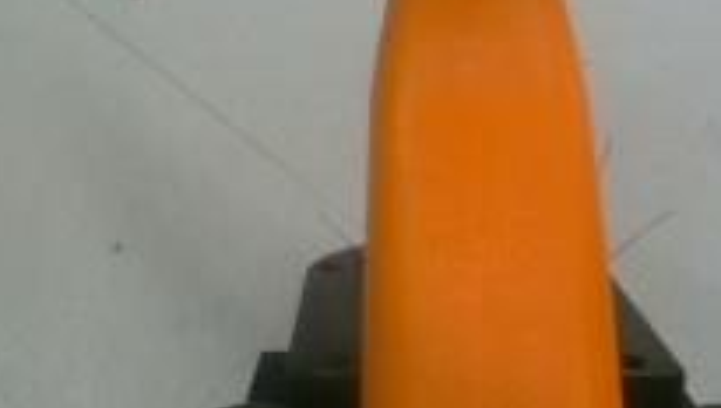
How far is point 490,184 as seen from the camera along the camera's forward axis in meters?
0.077

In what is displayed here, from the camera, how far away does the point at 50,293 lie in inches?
7.91

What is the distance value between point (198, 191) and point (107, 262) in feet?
0.101

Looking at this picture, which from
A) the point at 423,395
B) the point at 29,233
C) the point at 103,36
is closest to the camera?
the point at 423,395

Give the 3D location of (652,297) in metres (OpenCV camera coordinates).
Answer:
(0.072, 0.023, 0.184)

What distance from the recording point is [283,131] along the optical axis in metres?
0.223

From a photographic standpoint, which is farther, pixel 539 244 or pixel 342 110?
pixel 342 110

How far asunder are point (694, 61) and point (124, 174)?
0.549 ft

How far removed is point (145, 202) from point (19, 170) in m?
0.041

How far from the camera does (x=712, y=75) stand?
220mm

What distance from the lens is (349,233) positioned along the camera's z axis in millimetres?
203

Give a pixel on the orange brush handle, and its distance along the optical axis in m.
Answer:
[490, 283], 0.072 m

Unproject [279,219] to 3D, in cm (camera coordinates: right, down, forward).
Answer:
(-2.2, 0.5, 20.7)

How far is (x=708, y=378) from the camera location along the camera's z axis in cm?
17.2

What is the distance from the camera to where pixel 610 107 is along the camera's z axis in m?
0.217

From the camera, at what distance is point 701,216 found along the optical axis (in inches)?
7.68

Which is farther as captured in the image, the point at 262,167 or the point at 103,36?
the point at 103,36

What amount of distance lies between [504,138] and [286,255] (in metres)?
0.128
